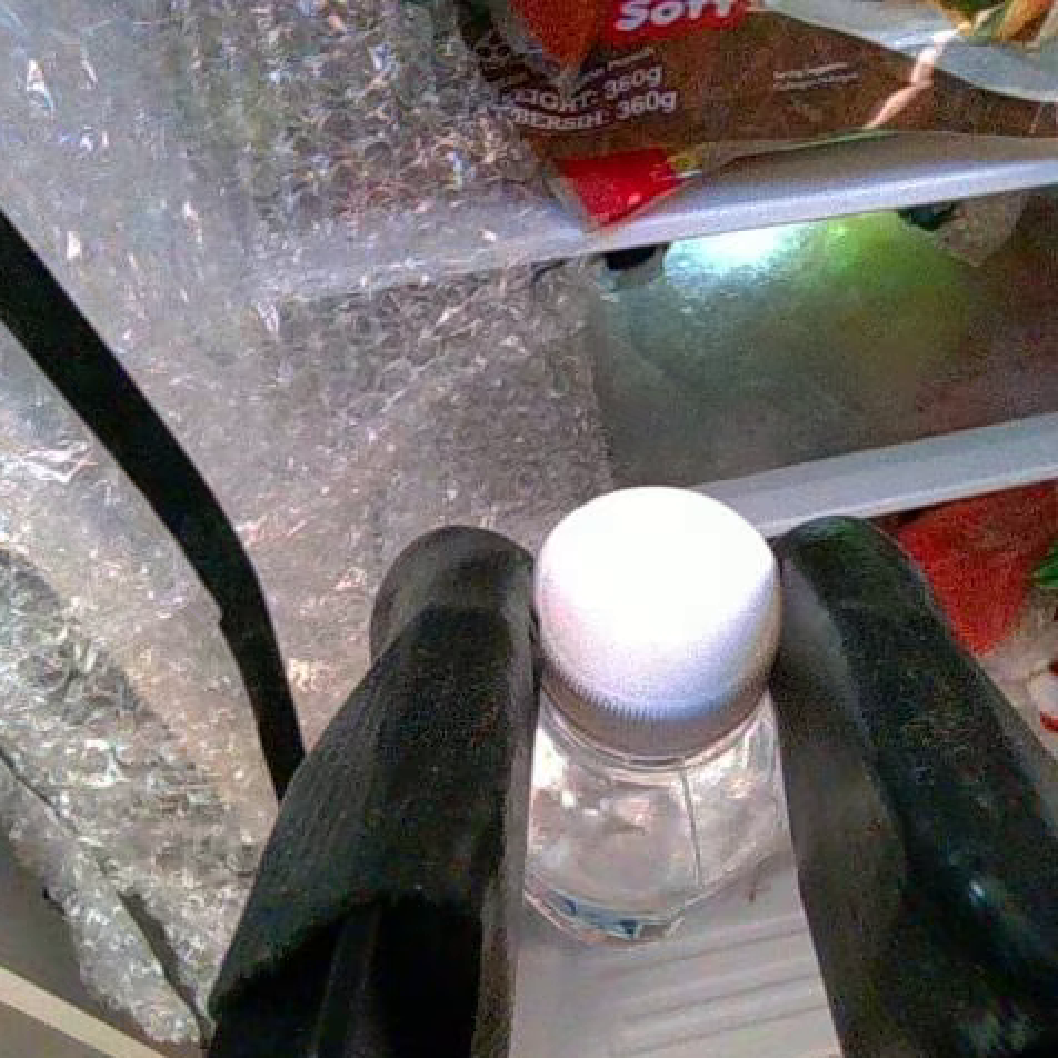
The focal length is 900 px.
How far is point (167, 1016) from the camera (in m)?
0.244
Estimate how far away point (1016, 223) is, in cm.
55.8
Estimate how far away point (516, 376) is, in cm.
25.7
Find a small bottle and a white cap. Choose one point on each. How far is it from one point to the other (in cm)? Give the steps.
Small bottle: pixel (659, 799), depth ≈ 10.3 cm
White cap: pixel (654, 583), depth ≈ 9.0 cm
Gap in the image plane ≈ 2.6 cm
Depth gap = 10.3 − 9.0 = 1.3 cm
Total distance = √(gap in the image plane² + depth gap²) = √(2.6² + 1.3²) = 2.9 cm
